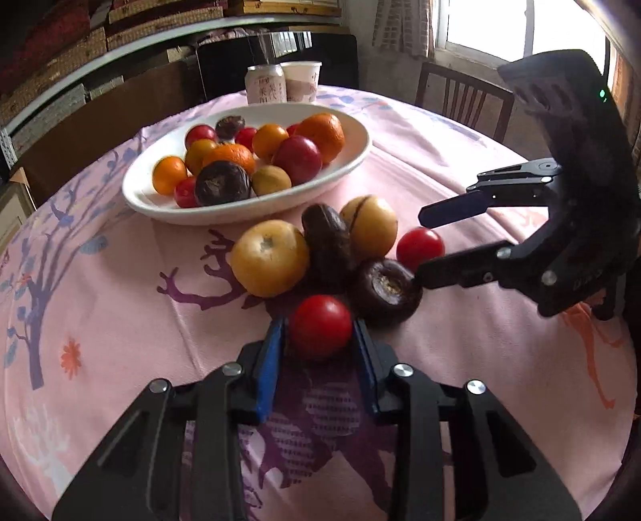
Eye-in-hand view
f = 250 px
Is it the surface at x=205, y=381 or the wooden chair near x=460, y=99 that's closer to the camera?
The surface at x=205, y=381 is nearer.
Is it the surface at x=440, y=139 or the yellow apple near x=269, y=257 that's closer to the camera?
The yellow apple near x=269, y=257 is nearer.
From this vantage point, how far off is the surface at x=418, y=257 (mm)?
That's 137 millimeters.
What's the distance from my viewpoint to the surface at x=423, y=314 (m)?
Close to 0.133 meters.
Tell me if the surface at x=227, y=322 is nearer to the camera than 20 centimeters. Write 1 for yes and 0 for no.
1
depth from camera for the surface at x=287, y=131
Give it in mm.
It's about 229 millimeters away.
